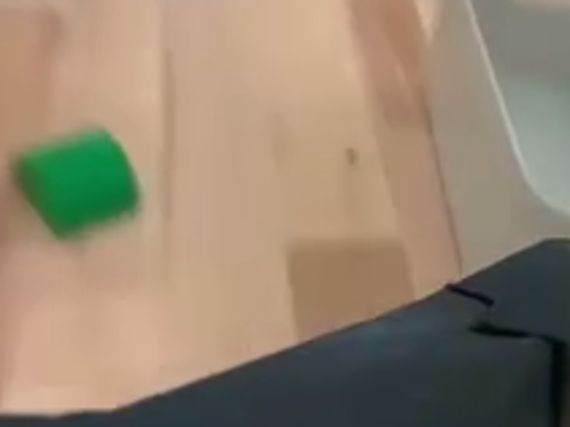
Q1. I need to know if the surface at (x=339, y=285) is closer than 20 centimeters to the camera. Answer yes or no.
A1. no

